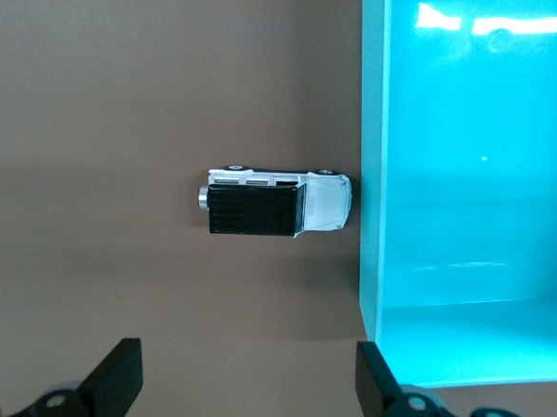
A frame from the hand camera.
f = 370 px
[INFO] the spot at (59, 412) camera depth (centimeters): 10
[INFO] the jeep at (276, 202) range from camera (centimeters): 30
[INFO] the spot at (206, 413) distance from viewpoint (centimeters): 41
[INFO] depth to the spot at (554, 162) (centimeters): 34
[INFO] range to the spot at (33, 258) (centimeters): 35
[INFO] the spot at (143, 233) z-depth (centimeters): 35
